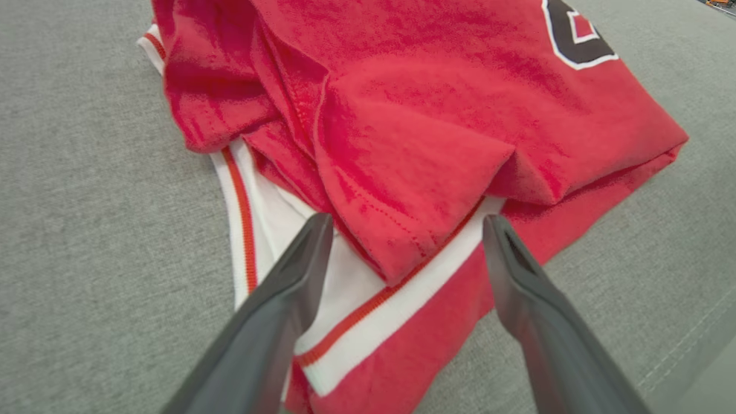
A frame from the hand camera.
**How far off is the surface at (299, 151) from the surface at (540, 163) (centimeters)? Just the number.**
9.4

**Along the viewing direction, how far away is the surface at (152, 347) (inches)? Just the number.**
4.3

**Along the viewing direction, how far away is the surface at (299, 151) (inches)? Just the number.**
5.3

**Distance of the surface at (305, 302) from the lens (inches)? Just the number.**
3.3

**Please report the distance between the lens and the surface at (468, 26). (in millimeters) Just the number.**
156

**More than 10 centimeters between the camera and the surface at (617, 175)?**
yes

